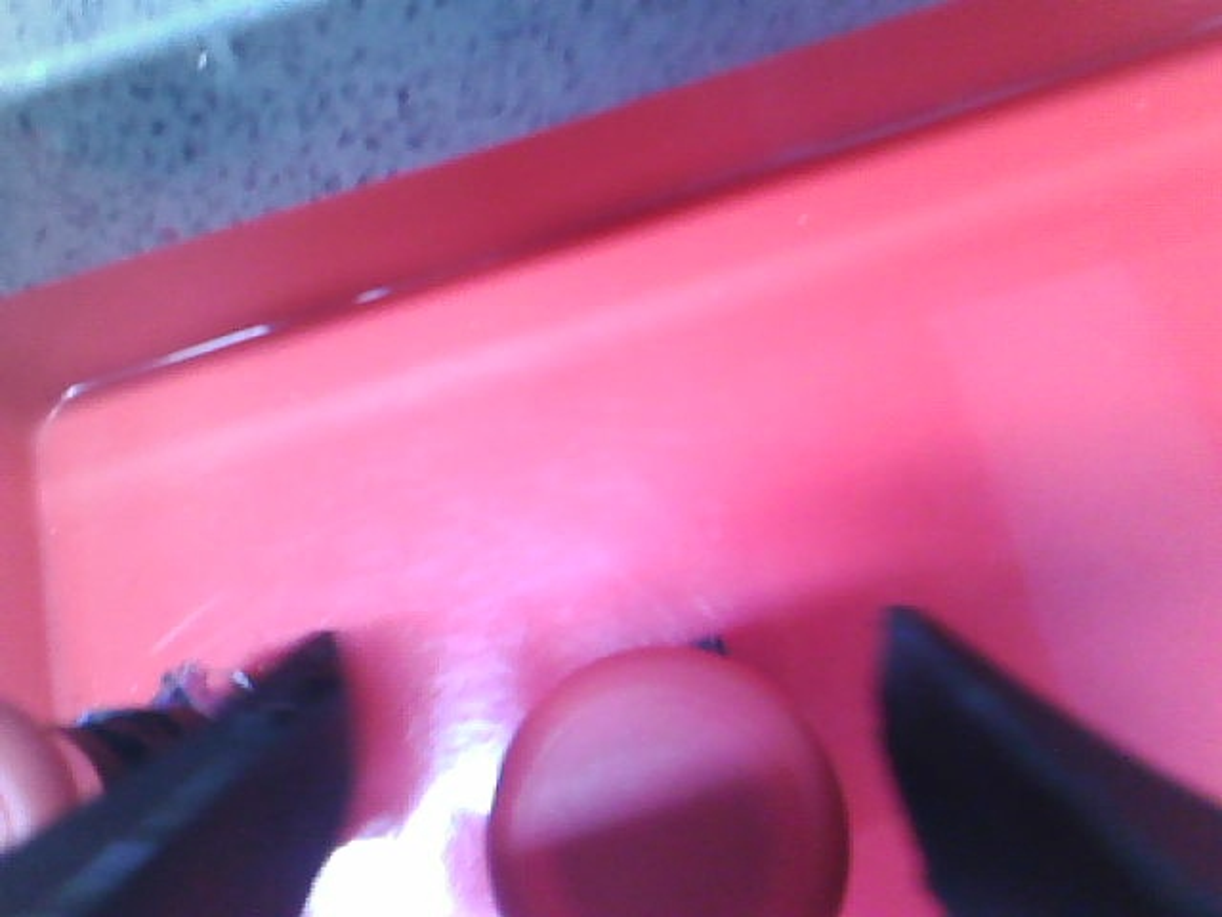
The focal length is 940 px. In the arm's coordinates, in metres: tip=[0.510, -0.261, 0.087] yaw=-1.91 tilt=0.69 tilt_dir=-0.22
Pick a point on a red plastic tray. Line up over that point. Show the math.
Red plastic tray: pixel (913, 367)
Spot straight below the gripper: (629, 694)
Error right in the image ≈ 0.052 m
Error up in the image ≈ 0.064 m
Image right, in the arm's axes = (cos(yaw), sin(yaw)) = (cos(-1.91), sin(-1.91)) = (-0.333, -0.943)
Image up, in the arm's axes = (-sin(yaw), cos(yaw)) = (0.943, -0.333)
Move = error right × image right + error up × image up = 0.052 × (-0.333, -0.943) + 0.064 × (0.943, -0.333) = (0.043, -0.070) m
Goal = tip + move = (0.510, -0.261) + (0.043, -0.070) = (0.553, -0.331) m
Length of the move = √(0.043² + (-0.070)²) = 0.082 m
Lined up already (within 0.02 m)? 0.082 ≥ 0.02, so no
